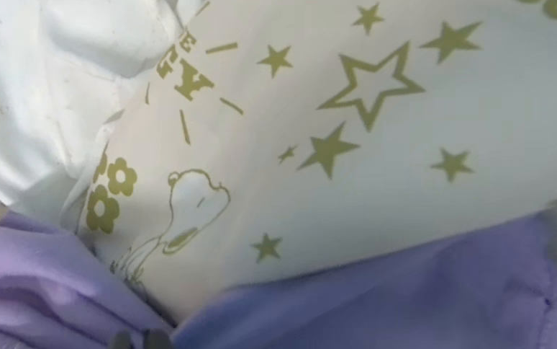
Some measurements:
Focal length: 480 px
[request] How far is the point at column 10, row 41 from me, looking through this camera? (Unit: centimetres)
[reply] That's 18.8 centimetres.
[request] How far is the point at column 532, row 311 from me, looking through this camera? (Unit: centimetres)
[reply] That's 22.4 centimetres.
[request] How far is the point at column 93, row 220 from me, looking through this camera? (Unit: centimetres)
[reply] That's 18.4 centimetres.
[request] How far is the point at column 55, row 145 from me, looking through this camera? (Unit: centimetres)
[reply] That's 19.5 centimetres.
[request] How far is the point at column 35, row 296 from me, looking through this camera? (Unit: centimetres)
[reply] That's 16.1 centimetres.
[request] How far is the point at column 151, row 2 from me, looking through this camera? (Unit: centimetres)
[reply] That's 15.8 centimetres.
